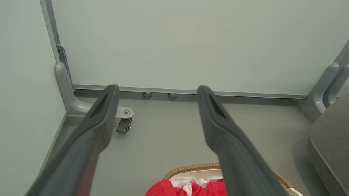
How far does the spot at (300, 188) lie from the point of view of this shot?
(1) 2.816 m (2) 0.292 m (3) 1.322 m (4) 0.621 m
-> 4
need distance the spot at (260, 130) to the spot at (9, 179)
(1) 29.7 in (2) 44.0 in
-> 1
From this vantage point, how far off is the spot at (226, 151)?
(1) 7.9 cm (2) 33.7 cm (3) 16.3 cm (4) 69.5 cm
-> 1
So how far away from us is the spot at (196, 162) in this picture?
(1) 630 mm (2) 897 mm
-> 1
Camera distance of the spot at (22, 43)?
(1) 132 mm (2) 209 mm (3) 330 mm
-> 3
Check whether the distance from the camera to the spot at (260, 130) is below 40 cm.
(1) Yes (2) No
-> 2
